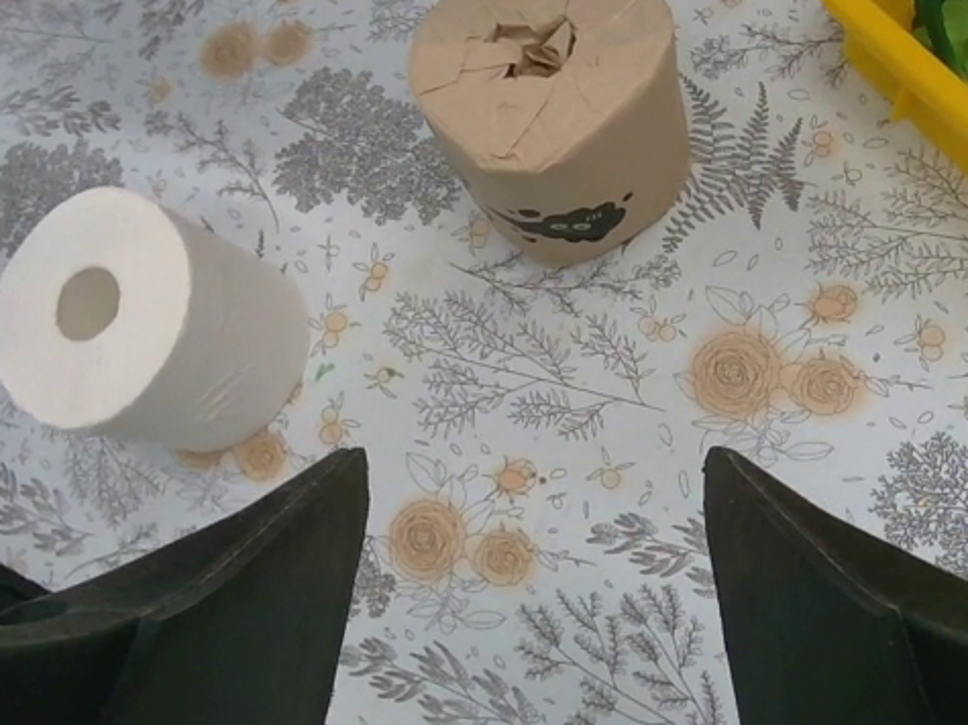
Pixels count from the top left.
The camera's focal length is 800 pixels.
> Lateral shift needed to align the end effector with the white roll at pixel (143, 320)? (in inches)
Approximately 6.8 in left.
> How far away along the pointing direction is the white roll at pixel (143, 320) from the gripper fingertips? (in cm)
It's 15.5 cm.
